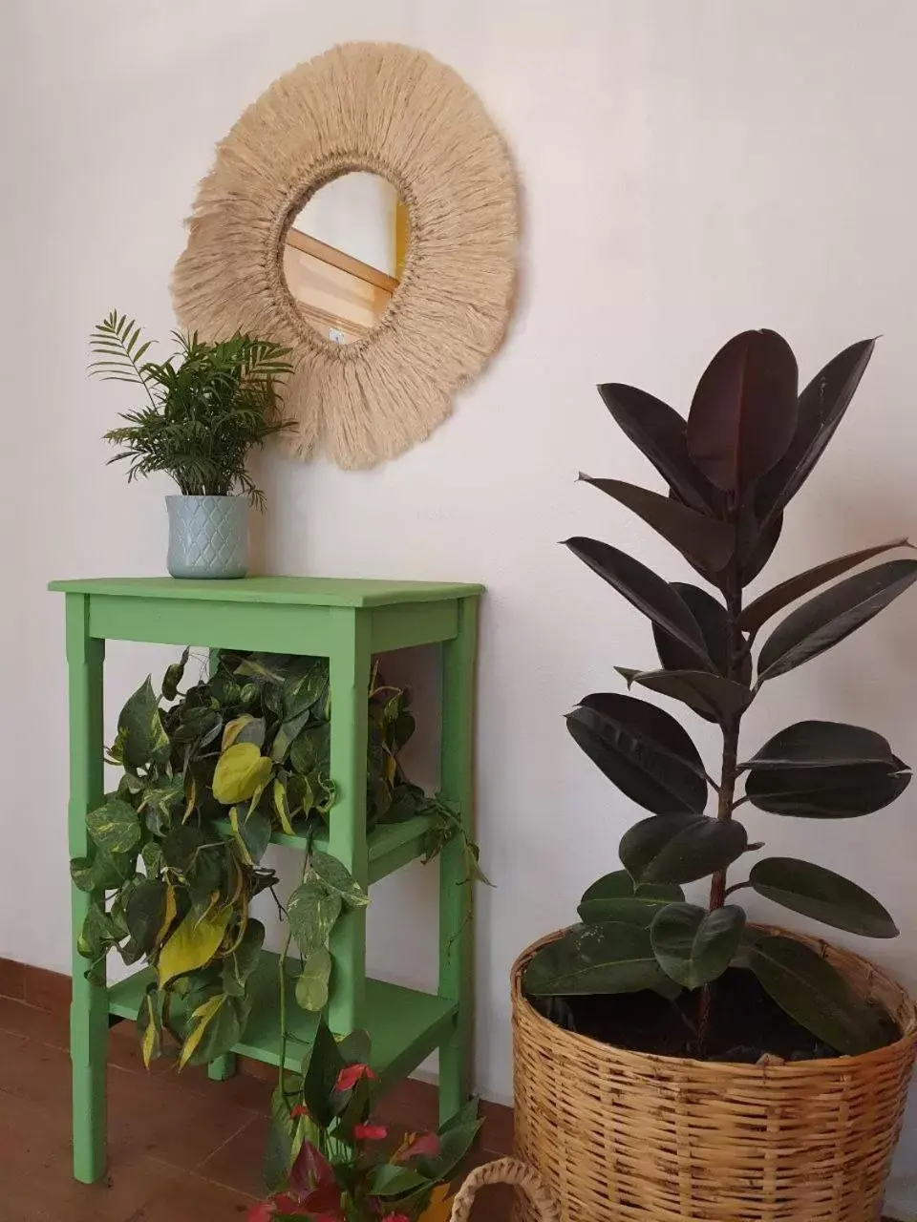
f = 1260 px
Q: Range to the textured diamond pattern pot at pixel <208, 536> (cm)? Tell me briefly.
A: The depth of the textured diamond pattern pot at pixel <208, 536> is 154.5 centimetres.
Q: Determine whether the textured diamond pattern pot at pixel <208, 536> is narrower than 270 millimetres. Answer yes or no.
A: yes
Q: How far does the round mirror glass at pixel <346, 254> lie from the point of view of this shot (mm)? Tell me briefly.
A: The round mirror glass at pixel <346, 254> sits 1608 millimetres from the camera.
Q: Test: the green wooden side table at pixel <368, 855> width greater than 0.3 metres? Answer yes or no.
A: yes
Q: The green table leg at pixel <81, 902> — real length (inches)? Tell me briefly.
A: Measured along its longest side, the green table leg at pixel <81, 902> is about 27.5 inches.
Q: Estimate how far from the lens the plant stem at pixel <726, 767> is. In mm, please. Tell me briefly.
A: The estimated depth of the plant stem at pixel <726, 767> from the camera is 1232 millimetres.
